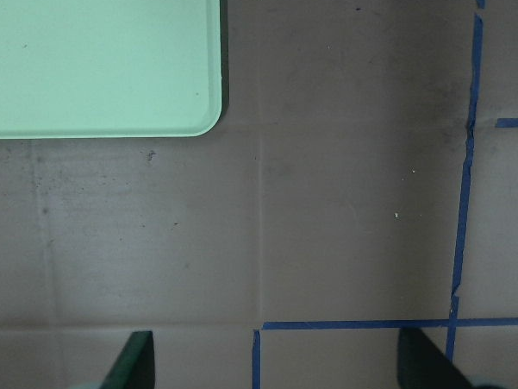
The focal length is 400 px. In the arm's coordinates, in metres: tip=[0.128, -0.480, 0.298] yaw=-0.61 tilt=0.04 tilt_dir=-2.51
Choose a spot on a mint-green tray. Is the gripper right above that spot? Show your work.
Mint-green tray: at (87, 56)
Spot straight below the gripper: (258, 212)
Error right in the picture ~ -0.178 m
Error up in the picture ~ 0.172 m
Picture right, in the arm's axes = (cos(yaw), sin(yaw)) = (cos(-0.61), sin(-0.61)) = (0.820, -0.573)
Picture up, in the arm's axes = (-sin(yaw), cos(yaw)) = (0.573, 0.820)
Move = error right * picture right + error up * picture up = -0.178 * (0.820, -0.573) + 0.172 * (0.573, 0.820) = (-0.047, 0.243) m
Goal = tip + move = (0.128, -0.480) + (-0.047, 0.243) = (0.081, -0.237) m
Length of the move = sqrt((-0.047)**2 + 0.243**2) = 0.248 m
Lined up (within 0.02 m)? 0.248 >= 0.02, so no
